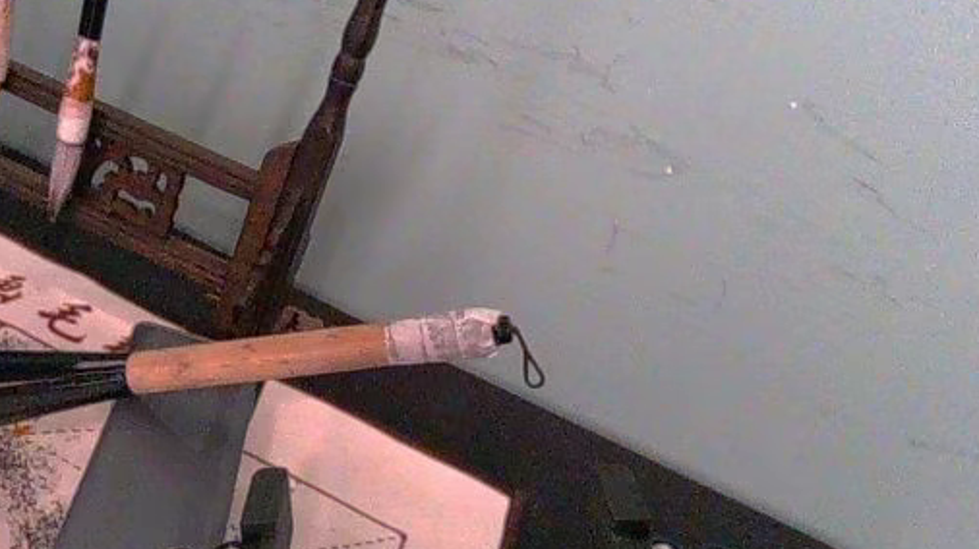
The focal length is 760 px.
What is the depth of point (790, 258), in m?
0.38
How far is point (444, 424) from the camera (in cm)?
39.6
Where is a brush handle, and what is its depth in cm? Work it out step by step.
Position in the image: (461, 335)
Edge pixels: (126, 378), (496, 330)
Size in pixels = √((496 - 126)² + (378 - 330)²) = 373 px
Actual size ≈ 11.3 cm
Distance from the camera = focal length · actual size / size in pixels = 760 · 11.3 / 373 = 23.0 cm
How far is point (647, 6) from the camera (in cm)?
35.9
